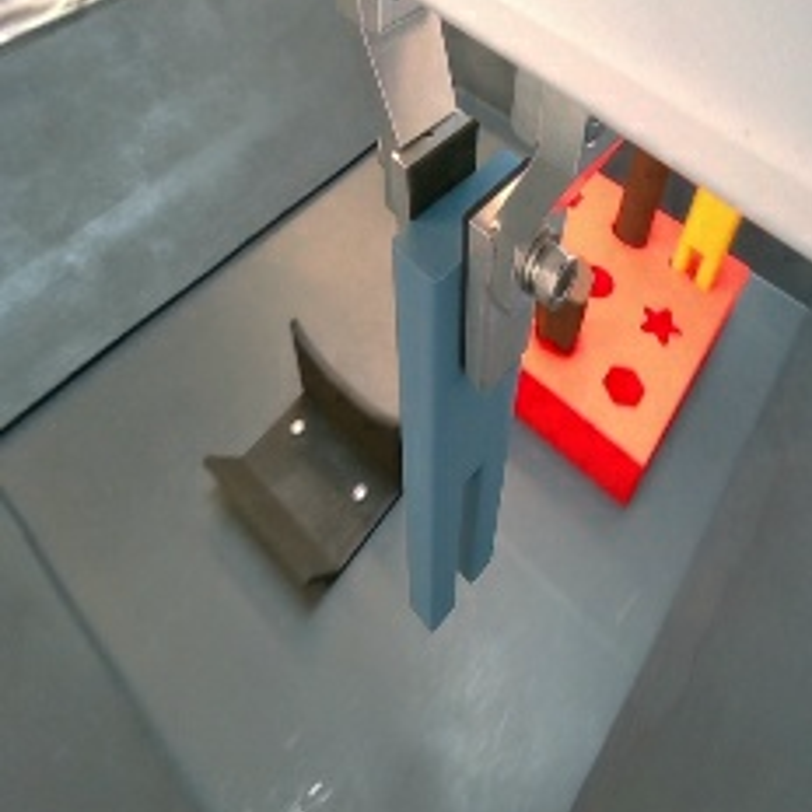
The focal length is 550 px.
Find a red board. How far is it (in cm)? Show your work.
Pixel: (649, 330)
Endpoints: (552, 441), (670, 222)
Size in pixels = sqrt((670 - 552)**2 + (441 - 222)**2) = 249 px
Real size ~ 22.8 cm
Distance from the camera = focal length * real size / size in pixels = 550 * 22.8 / 249 = 50.4 cm
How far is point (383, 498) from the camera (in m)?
0.451
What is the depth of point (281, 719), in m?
0.379
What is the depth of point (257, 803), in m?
0.355
